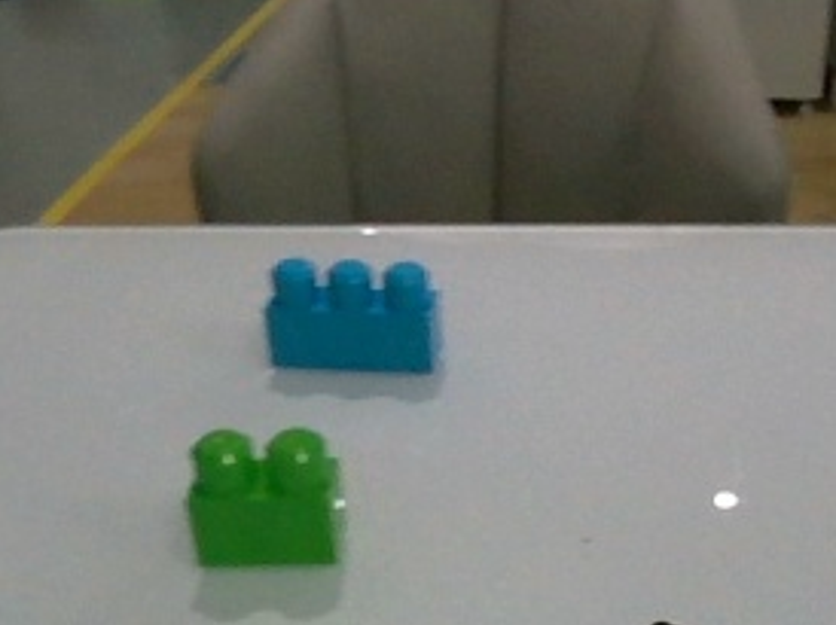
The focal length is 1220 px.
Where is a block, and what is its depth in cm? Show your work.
Location: (343, 324)
Opposite edges: (266, 311), (437, 319)
Span in pixels = √((437 - 266)² + (319 - 311)²) = 171 px
Real span ≈ 9.6 cm
Distance = focal length · real span / span in pixels = 1220 · 9.6 / 171 = 68.5 cm
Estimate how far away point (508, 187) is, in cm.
107.1
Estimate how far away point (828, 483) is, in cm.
60.5
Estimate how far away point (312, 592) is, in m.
0.532
